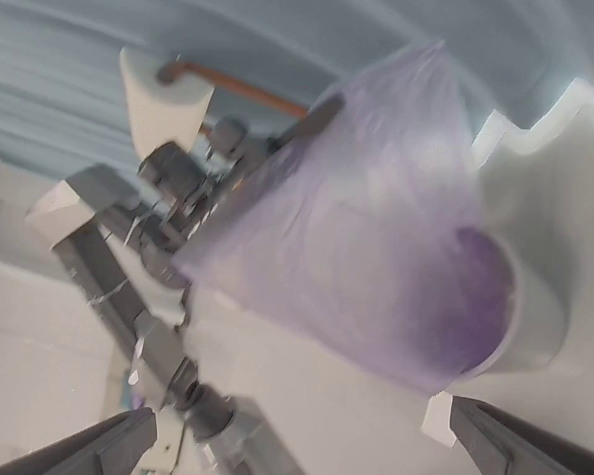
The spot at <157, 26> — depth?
Approximately 584 mm.
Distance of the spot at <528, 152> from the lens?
Looks like 554 mm.
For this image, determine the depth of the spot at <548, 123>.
523 mm or so.
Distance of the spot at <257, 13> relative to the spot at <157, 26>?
It comes to 250 mm.
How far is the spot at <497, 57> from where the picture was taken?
Roughly 466 mm.
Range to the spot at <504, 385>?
Estimated at 460 mm.
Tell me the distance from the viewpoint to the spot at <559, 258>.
It's about 448 mm away.
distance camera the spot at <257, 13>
The spot at <257, 13> sits about 497 mm away.
